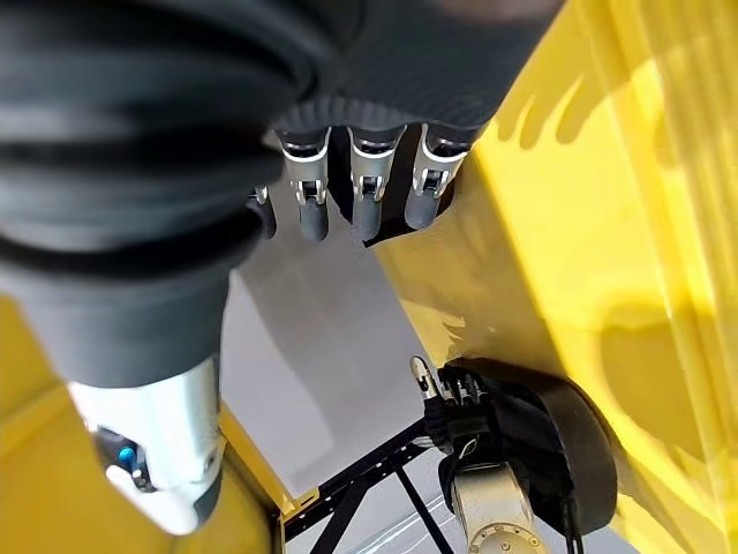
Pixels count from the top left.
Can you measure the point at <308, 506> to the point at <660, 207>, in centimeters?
~60.9 centimeters
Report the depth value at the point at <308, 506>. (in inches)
~23.1 inches
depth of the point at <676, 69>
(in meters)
~0.118 meters
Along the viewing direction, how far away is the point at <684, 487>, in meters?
~0.219 meters
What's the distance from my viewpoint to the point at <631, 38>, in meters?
~0.120 meters
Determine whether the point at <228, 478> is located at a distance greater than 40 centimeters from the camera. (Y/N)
Y
